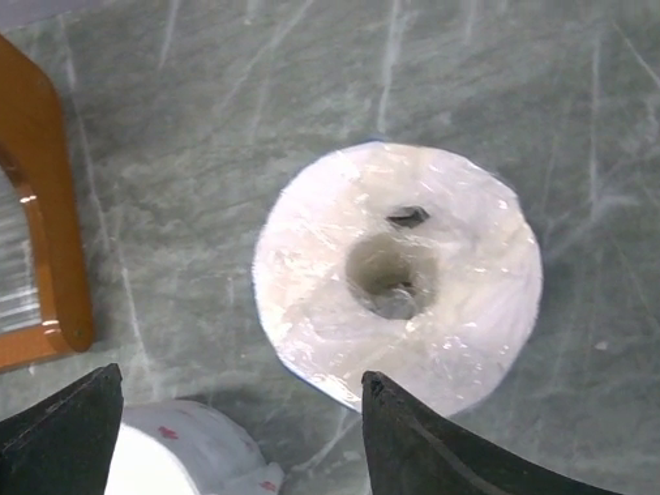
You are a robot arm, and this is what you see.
When adding a border on one side to centre the white paper roll located at <193, 483>, which side is left without a border, left or right? right
Suppose the image is mirrored top-to-bottom; is the white paper roll located at <193, 483> then positioned lower in it than the plain white roll located at <397, 260>? no
Which of the plain white roll located at <397, 260> or the white paper roll located at <193, 483> has the larger y coordinate if y increases downward in the image? the white paper roll
Suppose a gust pushed the white paper roll located at <193, 483> leftward in the camera's view. Would that bring it nearer to the plain white roll located at <397, 260> side to side? no
